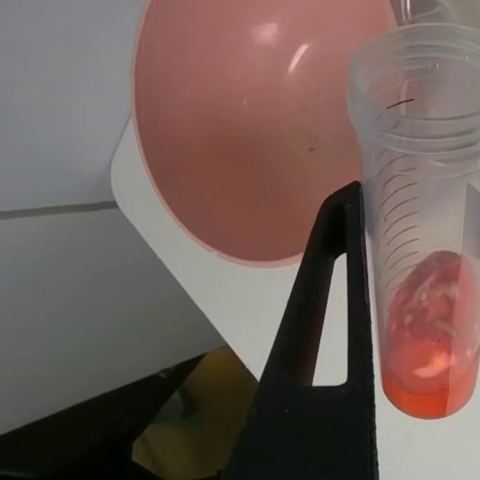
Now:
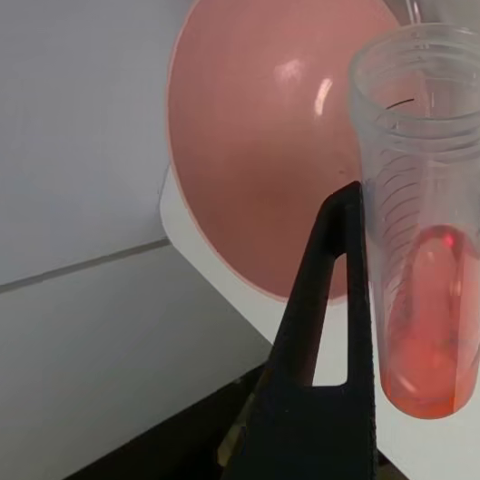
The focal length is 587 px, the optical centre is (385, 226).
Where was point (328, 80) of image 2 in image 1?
[305, 46]
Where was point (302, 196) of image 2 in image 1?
[263, 163]
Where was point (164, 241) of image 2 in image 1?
[111, 203]
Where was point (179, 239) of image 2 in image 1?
[126, 200]
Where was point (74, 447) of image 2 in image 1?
out of view
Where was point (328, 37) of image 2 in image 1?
[311, 6]
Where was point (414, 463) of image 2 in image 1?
hidden
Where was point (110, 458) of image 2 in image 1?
[16, 436]
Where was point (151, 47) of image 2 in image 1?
out of view
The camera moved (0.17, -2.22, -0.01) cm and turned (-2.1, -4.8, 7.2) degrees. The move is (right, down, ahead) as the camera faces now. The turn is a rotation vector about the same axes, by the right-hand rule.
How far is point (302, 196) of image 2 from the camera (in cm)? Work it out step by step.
Same point in image 1: (263, 163)
Lens distortion: small
Corrected for the turn = (263, 163) rotated by (2.1, 4.8, -7.2) degrees = (305, 155)
Parallax in y = 155 - 196 = -41 px
Pixels from centre = 155 - 226 = -71 px
Depth = (focal length · move down - pixels from centre · move ahead) / parallax = (587 · (-2.22) - (-71) · (-0.01)) / (-41) = (-1303.14 - 0.71) / (-41) = -1303.85 / (-41) = 31.8 cm
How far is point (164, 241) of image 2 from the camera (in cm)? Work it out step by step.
Same point in image 1: (111, 203)
Lens distortion: small
Corrected for the turn = (111, 203) rotated by (2.1, 4.8, -7.2) degrees = (166, 213)
Parallax in y = 213 - 241 = -28 px
Pixels from centre = 213 - 226 = -13 px
Depth = (focal length · move down - pixels from centre · move ahead) / parallax = (587 · (-2.22) - (-13) · (-0.01)) / (-28) = (-1303.14 - 0.13) / (-28) = -1303.27 / (-28) = 46.5 cm
